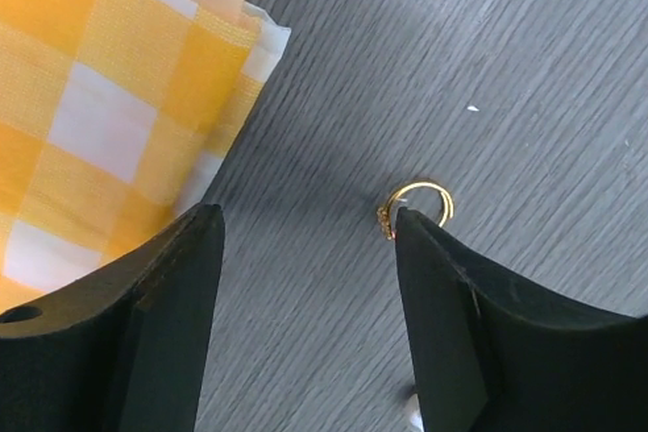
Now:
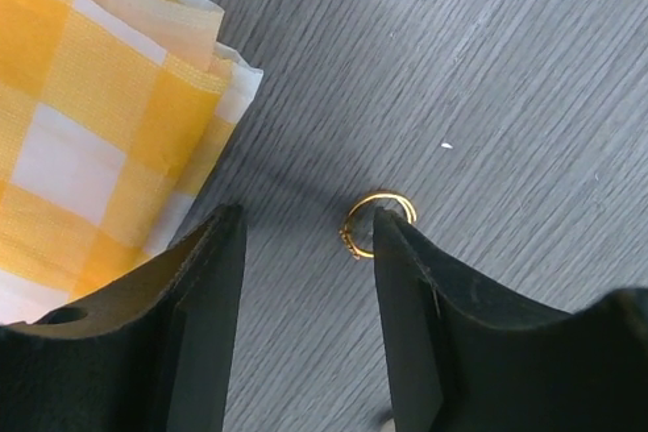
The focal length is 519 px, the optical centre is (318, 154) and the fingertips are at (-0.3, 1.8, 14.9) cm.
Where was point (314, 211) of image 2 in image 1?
[340, 175]
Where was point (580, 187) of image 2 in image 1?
[609, 153]
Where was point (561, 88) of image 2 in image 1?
[589, 49]
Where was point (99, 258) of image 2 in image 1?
[130, 218]
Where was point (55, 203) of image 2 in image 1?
[89, 161]
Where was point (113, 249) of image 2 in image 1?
[144, 208]
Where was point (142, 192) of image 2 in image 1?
[173, 149]
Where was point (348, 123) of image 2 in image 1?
[374, 85]
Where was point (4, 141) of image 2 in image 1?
[42, 100]
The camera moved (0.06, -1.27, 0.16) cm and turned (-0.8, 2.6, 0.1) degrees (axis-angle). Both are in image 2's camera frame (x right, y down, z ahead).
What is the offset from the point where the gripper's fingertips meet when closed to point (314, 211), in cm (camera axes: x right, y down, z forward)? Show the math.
In image 1: (340, 175)
Lens distortion: small
With the camera's turn undone = (340, 175) rotated by (0.8, -2.6, -0.1) degrees = (316, 168)
Disparity in y = 168 − 211 = -43 px
Pixels from centre = 168 − 154 = 14 px
Depth = (focal length × move down − pixels from centre × move ahead) / disparity = (519 × (-1.27) − 14 × 0.16) / (-43) = (-659.13 − 2.24) / (-43) = -661.37 / (-43) = 15.4 cm
Right of the camera = (x − centre x) × depth / focal length = (314 − 318) × 15.4 / 519 = -0.1 cm
Down from the camera = (y − centre y) × depth / focal length = (211 − 154) × 15.4 / 519 = 1.7 cm
Offset = (right, down, depth) − fingertips = (-0.1, 1.7, 15.4) − (-0.3, 1.8, 14.9) = (0.2, -0.1, 0.5) cm
Would the fingertips close on that exact spot? yes
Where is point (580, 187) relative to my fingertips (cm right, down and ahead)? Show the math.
In image 1: (609, 153)
Lens distortion: small
With the camera's turn undone = (609, 153) rotated by (0.8, -2.6, -0.1) degrees = (579, 145)
Disparity in y = 145 − 187 = -42 px
Pixels from centre = 145 − 154 = -9 px
Depth = (focal length × move down − pixels from centre × move ahead) / disparity = (519 × (-1.27) − (-9) × 0.16) / (-42) = (-659.13 − (-1.44)) / (-42) = -657.69 / (-42) = 15.7 cm
Right of the camera = (x − centre x) × depth / focal length = (580 − 318) × 15.7 / 519 = 7.9 cm
Down from the camera = (y − centre y) × depth / focal length = (187 − 154) × 15.7 / 519 = 1.0 cm
Offset = (right, down, depth) − fingertips = (7.9, 1.0, 15.7) − (-0.3, 1.8, 14.9) = (8.2, -0.8, 0.8) cm
Would the fingertips close on that exact spot? no
